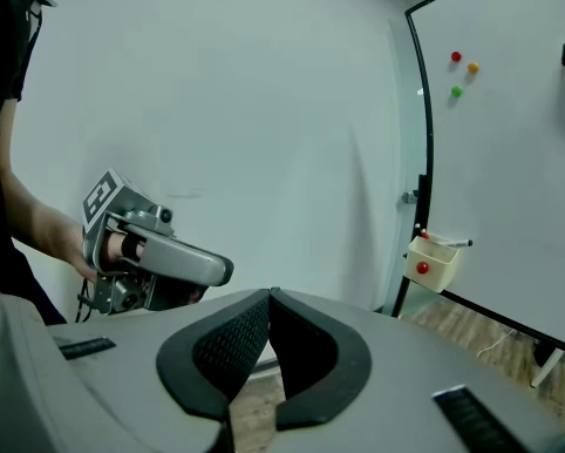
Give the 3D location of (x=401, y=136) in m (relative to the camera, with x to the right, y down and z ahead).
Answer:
(0.811, -0.571, 0.971)

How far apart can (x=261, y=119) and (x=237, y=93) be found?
13.7 cm

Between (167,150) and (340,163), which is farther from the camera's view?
(340,163)

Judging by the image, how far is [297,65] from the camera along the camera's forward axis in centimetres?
58.0

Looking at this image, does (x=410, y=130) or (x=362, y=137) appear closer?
(x=362, y=137)

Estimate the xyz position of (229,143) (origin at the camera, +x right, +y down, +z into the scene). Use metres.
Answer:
(-0.192, -0.294, 0.572)

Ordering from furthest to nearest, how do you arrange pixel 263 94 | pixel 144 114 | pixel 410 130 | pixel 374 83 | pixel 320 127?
pixel 410 130 > pixel 374 83 > pixel 320 127 > pixel 263 94 > pixel 144 114

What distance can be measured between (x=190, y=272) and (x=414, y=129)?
1463 millimetres

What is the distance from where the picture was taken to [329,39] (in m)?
0.598

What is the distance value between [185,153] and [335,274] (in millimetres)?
932

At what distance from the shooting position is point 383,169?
3.127ft

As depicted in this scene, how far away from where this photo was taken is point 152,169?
1.603 ft

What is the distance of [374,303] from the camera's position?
4.236 ft

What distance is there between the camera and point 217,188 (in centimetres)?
60.0

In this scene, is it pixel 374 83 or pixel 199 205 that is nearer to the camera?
pixel 199 205

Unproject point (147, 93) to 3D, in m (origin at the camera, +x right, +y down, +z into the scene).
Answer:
(-0.462, -0.435, 0.399)

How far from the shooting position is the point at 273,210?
2.356 feet

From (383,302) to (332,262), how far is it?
2.791 ft

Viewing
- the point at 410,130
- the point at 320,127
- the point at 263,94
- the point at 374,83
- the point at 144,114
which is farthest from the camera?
the point at 410,130

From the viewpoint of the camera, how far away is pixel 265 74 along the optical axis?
54.4 cm

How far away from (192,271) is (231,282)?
0.638 m

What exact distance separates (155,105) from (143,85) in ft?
0.303

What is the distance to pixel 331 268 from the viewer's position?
94.9 cm
